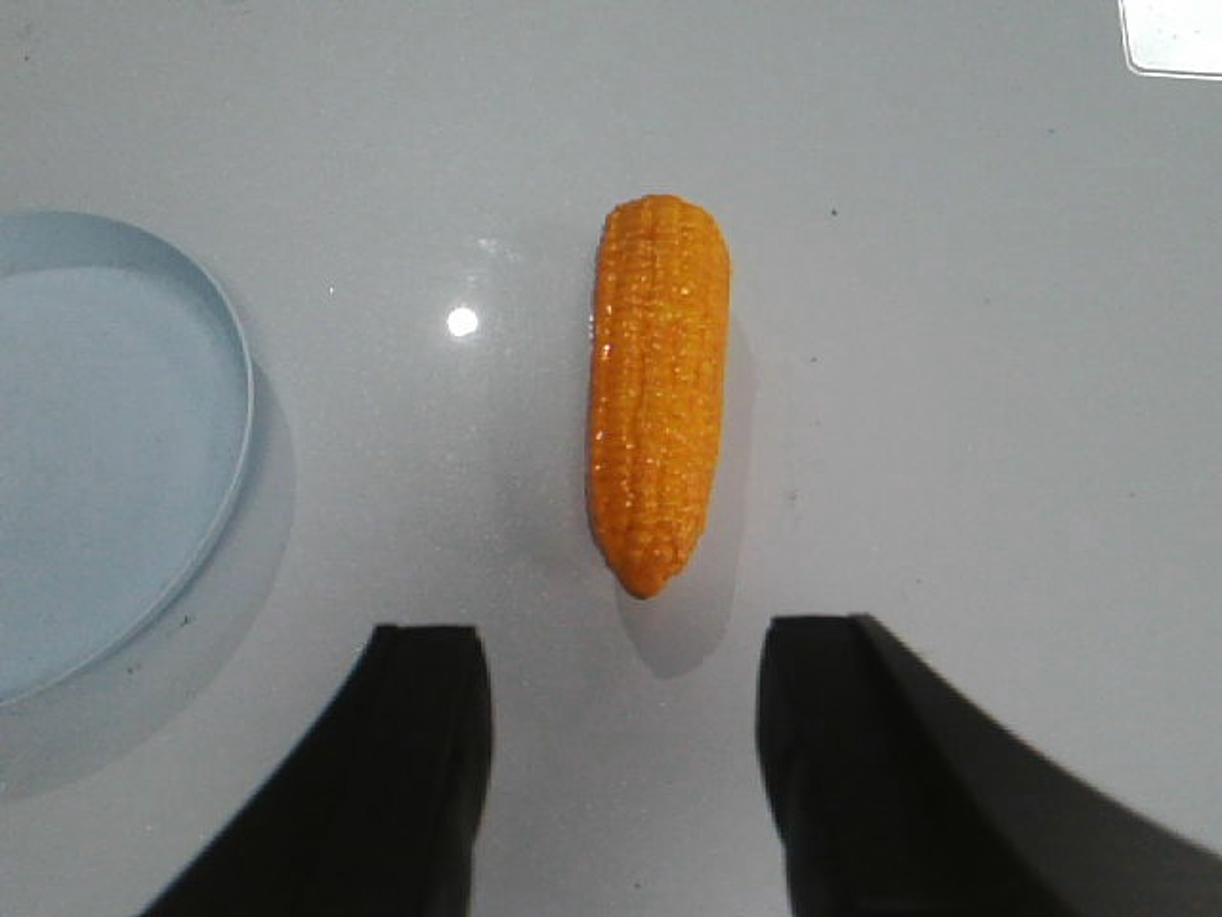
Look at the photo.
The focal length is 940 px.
distance from the plate located at (115, 449) to the corn located at (659, 392) is roughly 19.3 cm
For the corn located at (659, 392), the width is 4.3 cm.
In real life, the corn located at (659, 392) is about 13.3 cm long.
